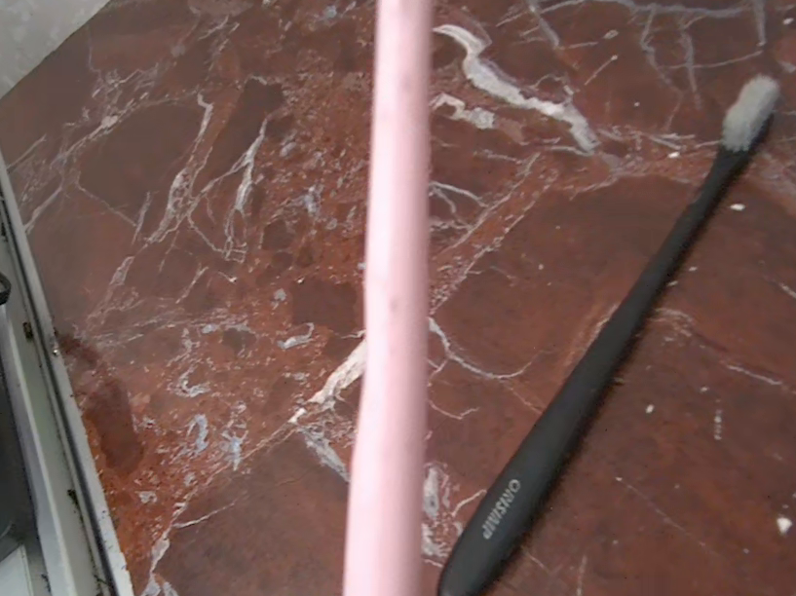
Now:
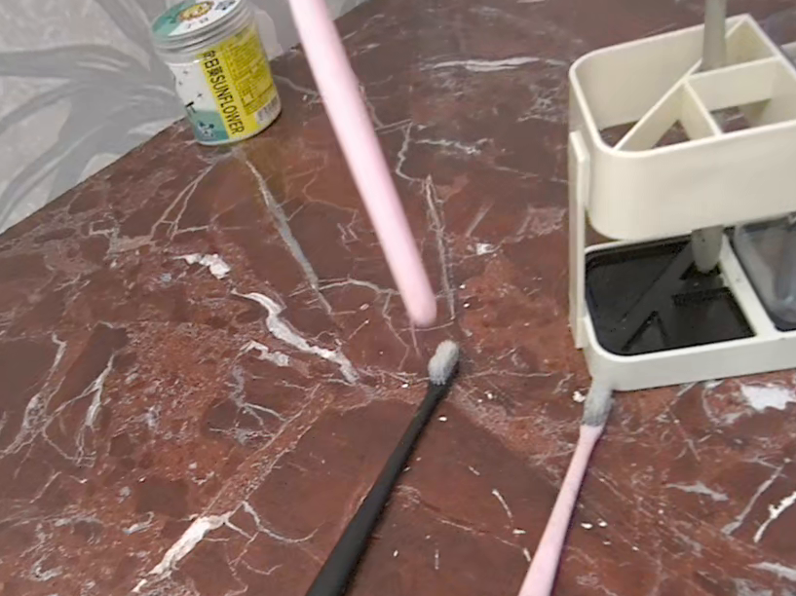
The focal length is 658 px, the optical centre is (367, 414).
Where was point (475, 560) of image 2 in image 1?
[786, 432]
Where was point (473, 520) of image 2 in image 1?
[785, 370]
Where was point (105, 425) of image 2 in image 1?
[257, 209]
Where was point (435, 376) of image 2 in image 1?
[732, 138]
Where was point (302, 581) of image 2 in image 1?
[508, 435]
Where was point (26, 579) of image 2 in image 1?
[173, 394]
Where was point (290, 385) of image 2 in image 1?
[496, 155]
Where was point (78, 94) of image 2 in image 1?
out of view
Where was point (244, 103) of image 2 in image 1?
out of view
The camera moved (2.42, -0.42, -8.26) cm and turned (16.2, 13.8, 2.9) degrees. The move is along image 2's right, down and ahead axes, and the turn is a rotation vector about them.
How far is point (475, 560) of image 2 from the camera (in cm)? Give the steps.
Same point in image 1: (786, 432)
Lens distortion: small, but non-square pixels can throw off triangulation
Depth by eye: about 27.4 cm
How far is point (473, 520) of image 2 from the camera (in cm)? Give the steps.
Same point in image 1: (785, 370)
Lens distortion: small
Corrected for the turn = (785, 370) rotated by (-16.2, -13.8, -2.9) degrees = (595, 538)
Disparity in x = 595 - 473 = 122 px
Pixels from centre = 595 - 367 = 228 px
Depth = (focal length * move right - pixels from centre * move ahead) / disparity = (658 * 2.42 - 228 * (-8.26)) / 122 = (1592.36 - (-1883.28)) / 122 = 3475.64 / 122 = 28.5 cm
